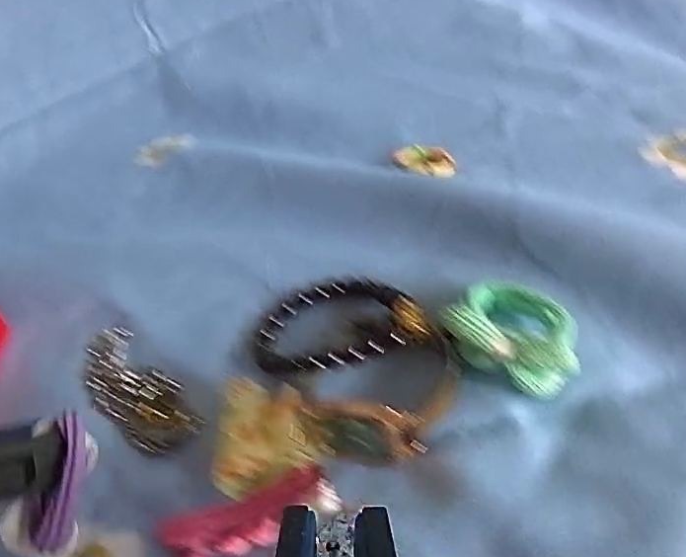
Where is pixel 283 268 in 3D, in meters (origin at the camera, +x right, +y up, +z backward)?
(-0.027, 0.005, -0.281)

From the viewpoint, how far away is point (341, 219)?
289 mm

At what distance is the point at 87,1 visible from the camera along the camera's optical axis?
478 millimetres

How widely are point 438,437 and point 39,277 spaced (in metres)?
0.279

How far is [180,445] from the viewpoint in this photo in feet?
0.744

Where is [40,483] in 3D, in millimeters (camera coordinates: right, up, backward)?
(-95, -62, -166)

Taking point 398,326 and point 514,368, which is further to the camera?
point 398,326

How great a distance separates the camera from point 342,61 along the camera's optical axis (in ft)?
1.380

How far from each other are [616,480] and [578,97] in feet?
0.838

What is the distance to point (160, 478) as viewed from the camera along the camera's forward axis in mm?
216

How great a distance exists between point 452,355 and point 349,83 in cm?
25.6

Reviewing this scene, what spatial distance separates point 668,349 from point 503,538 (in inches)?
3.50

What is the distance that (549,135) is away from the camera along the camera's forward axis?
31.3 centimetres

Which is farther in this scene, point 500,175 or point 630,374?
point 500,175

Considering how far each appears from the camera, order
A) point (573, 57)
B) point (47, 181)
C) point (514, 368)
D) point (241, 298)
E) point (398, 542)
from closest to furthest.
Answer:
point (398, 542) < point (514, 368) < point (241, 298) < point (573, 57) < point (47, 181)

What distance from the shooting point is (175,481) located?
213 mm

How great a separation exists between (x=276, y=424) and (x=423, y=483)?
2.04 inches

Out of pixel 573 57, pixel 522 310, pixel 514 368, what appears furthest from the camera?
pixel 573 57

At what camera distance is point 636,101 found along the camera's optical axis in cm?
32.7

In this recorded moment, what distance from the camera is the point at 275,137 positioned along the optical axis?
0.384m

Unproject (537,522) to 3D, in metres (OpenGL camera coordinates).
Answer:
(0.057, -0.069, -0.159)

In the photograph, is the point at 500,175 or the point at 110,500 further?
the point at 500,175

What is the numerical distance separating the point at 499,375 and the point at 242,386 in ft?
0.296
